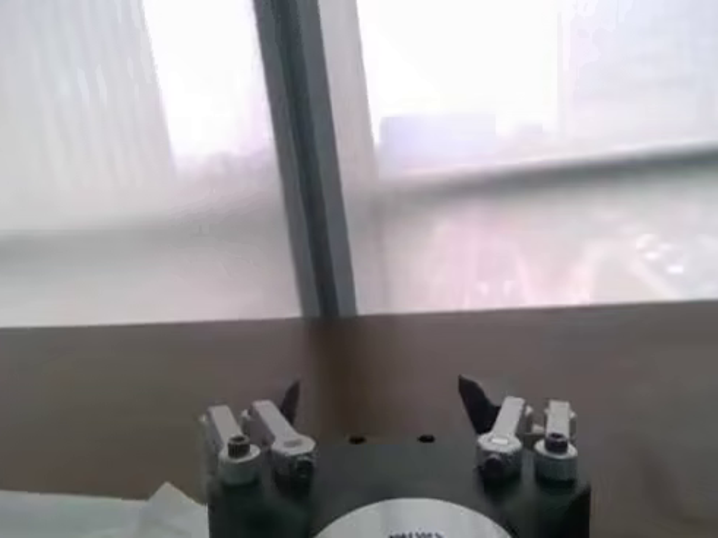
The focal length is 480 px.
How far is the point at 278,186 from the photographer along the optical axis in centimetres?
83.3

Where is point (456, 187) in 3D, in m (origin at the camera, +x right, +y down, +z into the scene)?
(0.157, -0.130, 0.775)

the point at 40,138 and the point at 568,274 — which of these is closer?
the point at 568,274

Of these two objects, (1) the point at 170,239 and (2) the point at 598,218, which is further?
(1) the point at 170,239

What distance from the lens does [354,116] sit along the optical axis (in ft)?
2.614

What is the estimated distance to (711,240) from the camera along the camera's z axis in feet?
2.243

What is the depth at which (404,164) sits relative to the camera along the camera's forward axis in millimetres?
792

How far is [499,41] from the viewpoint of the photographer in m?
0.727

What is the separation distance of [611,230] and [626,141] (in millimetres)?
130

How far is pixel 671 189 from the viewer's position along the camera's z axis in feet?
2.267

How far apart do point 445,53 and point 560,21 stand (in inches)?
6.66

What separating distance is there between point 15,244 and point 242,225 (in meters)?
0.480

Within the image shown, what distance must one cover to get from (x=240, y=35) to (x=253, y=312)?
18.37 inches

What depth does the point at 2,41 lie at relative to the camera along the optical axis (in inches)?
34.15

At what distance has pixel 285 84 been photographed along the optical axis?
805 mm

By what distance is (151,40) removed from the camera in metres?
0.817

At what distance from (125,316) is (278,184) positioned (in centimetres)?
40.1

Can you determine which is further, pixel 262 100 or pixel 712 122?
pixel 262 100

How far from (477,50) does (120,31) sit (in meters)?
0.599

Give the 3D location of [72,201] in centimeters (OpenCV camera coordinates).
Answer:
(-54.2, -12.8, 90.6)

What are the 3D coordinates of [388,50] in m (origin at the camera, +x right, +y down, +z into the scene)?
(0.046, -0.345, 0.765)
